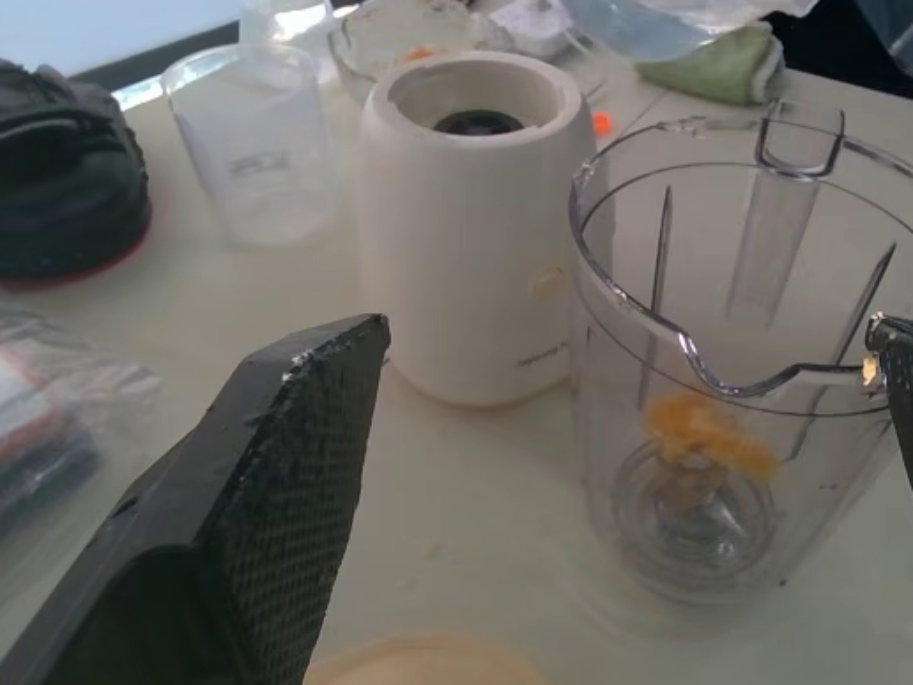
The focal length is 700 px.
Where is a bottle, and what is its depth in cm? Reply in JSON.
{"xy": [287, 7], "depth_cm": 61.5}
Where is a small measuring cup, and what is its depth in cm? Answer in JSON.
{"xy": [278, 183], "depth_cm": 46.5}
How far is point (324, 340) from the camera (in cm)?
8.2
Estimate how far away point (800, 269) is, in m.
0.283
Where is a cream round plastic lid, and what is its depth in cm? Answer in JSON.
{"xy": [441, 669], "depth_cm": 25.7}
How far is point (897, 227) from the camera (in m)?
0.241
